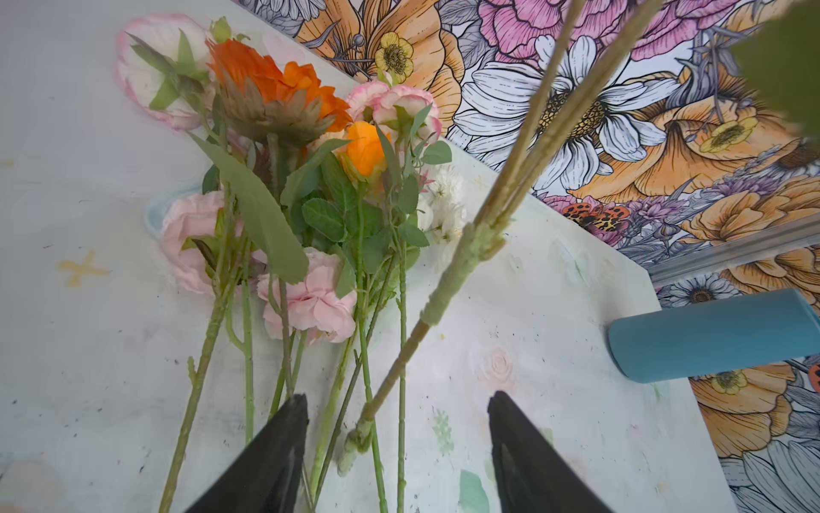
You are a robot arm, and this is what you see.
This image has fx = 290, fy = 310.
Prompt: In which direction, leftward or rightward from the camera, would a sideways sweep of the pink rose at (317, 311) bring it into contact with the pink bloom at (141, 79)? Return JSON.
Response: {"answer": "leftward"}

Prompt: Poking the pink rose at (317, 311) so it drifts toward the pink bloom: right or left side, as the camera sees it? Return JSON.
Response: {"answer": "right"}

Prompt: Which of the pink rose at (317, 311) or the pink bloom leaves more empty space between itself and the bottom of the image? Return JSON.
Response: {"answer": "the pink bloom"}

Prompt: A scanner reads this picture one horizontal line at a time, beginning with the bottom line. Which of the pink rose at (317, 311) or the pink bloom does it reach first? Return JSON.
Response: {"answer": "the pink rose"}

